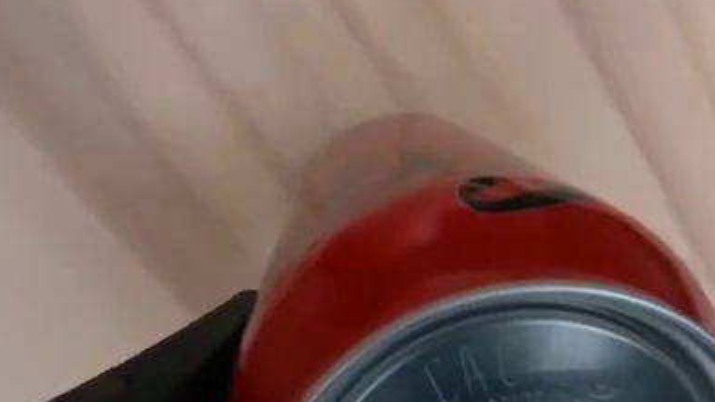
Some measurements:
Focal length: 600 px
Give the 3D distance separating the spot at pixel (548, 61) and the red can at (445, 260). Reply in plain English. approx 4.8 inches
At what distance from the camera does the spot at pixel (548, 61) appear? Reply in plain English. 6.7 inches.
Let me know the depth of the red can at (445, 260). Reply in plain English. That's 2.6 inches.
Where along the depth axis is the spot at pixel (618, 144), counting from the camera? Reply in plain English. The spot at pixel (618, 144) sits about 6.9 inches away.
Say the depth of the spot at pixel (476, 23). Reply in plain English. 6.6 inches, roughly.
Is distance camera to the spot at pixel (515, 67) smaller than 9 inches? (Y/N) Y
